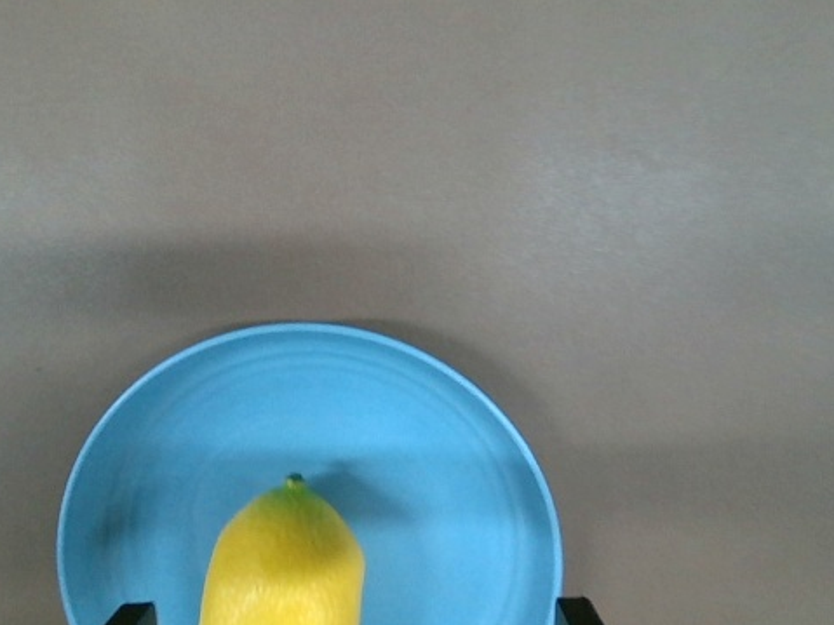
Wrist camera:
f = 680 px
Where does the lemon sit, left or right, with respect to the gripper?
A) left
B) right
A
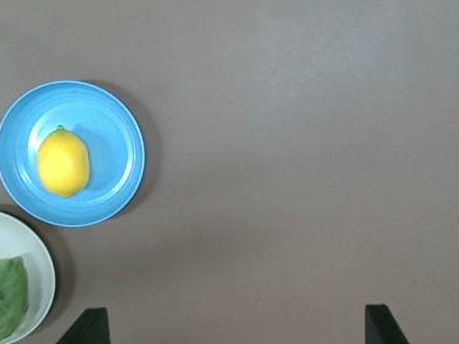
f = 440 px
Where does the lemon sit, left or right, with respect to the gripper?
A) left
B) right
A
